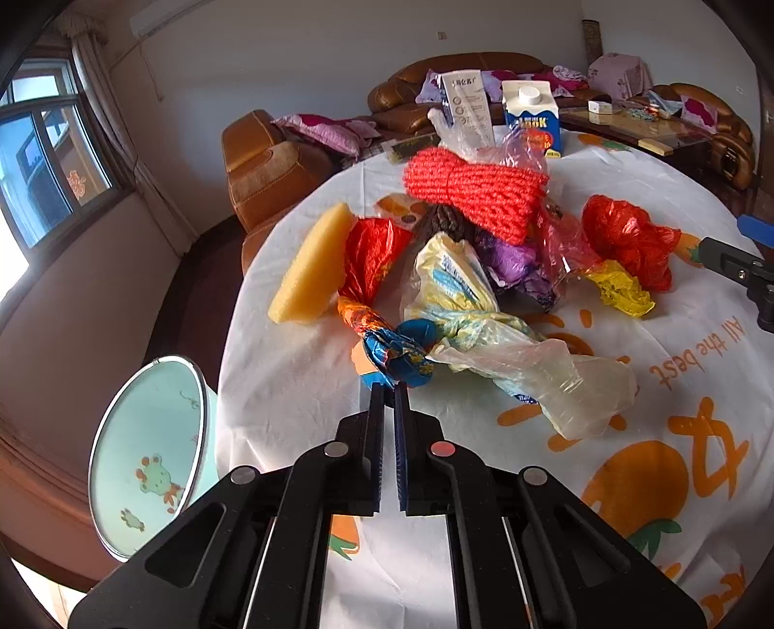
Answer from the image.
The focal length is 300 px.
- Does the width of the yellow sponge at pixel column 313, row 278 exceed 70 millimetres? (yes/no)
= No.
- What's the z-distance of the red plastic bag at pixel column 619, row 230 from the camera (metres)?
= 0.141
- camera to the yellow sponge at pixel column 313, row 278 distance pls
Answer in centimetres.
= 17.7
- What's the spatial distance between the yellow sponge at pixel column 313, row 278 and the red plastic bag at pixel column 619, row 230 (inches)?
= 7.8
